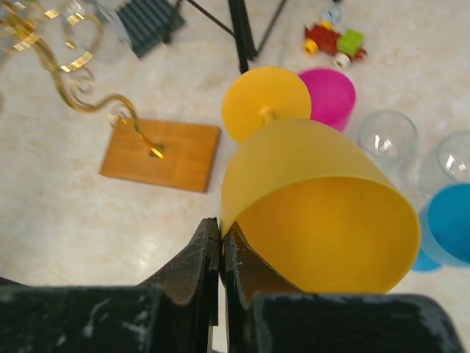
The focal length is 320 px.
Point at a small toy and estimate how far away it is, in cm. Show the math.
Position in the image: (338, 44)
Edges: (304, 34), (365, 55)
Size in pixels = sqrt((365 - 304)^2 + (55 - 34)^2) = 65 px
Actual size ≈ 11.2 cm
Distance from the camera = focal length * actual size / size in pixels = 320 * 11.2 / 65 = 55.1 cm
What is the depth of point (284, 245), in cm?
17.1
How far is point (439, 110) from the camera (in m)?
0.503
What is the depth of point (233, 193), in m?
0.127
